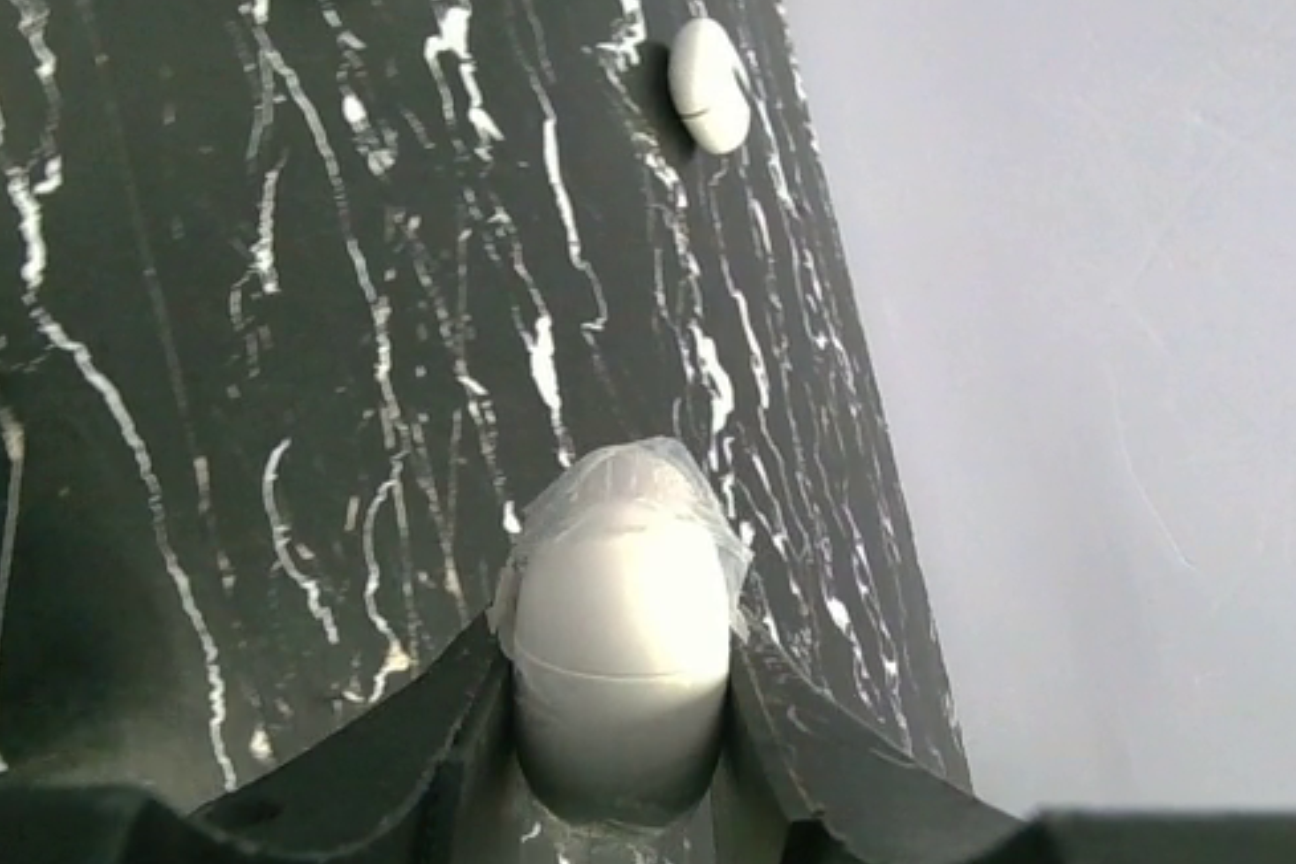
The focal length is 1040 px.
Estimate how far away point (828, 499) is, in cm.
50.1
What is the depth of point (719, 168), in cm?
46.2
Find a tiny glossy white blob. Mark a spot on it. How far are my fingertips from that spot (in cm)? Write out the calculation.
Where the fingertips would meet: pixel (613, 626), depth ≈ 14.9 cm
Tiny glossy white blob: pixel (708, 72), depth ≈ 41.5 cm
Ahead = object depth - fingertip depth = 41.5 - 14.9 = 26.6 cm
Right of the fingertips ≈ 3.5 cm
Down from the fingertips ≈ -18.8 cm
Distance = √(ahead² + right² + down²) = √(26.6² + 3.5² + (-18.8)²) = 32.8 cm
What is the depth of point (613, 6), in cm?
39.1
